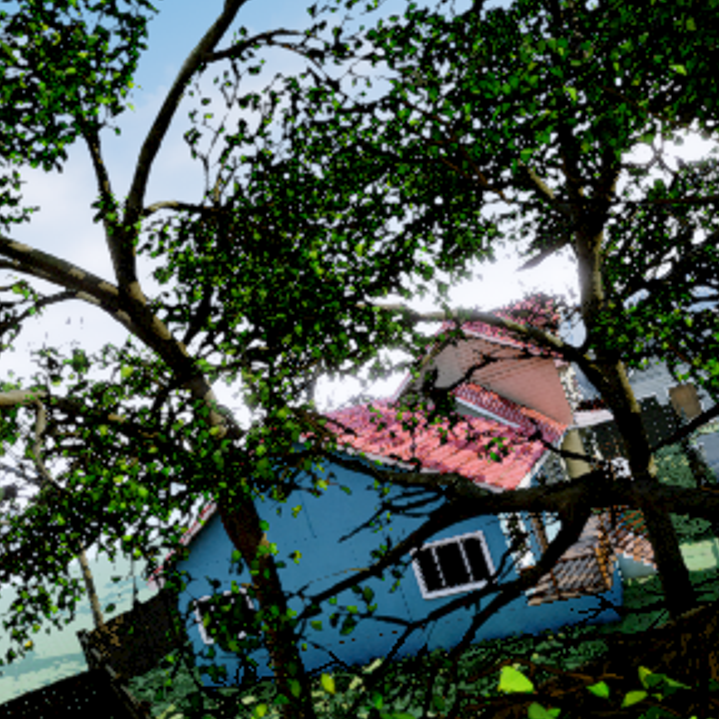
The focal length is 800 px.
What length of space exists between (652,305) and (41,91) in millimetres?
9366

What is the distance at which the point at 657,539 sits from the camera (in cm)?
1618

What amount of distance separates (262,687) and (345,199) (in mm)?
14754

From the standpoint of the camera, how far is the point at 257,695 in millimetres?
21743

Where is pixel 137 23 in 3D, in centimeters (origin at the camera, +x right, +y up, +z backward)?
(-294, 426, -1053)

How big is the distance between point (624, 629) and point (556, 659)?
5.86ft

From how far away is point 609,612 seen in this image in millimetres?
19647

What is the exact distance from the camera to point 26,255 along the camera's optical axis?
11.9 meters

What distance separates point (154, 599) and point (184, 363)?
20485 mm

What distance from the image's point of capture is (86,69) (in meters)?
7.98

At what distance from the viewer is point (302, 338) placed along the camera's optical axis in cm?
1075

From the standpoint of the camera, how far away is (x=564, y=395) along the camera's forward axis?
37413mm

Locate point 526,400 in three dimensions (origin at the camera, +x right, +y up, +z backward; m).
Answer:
(7.34, -2.13, -37.92)

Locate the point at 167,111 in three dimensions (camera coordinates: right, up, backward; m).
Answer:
(-2.88, 3.55, -11.85)

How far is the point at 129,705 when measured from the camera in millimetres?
16739

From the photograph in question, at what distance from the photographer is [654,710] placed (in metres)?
2.92
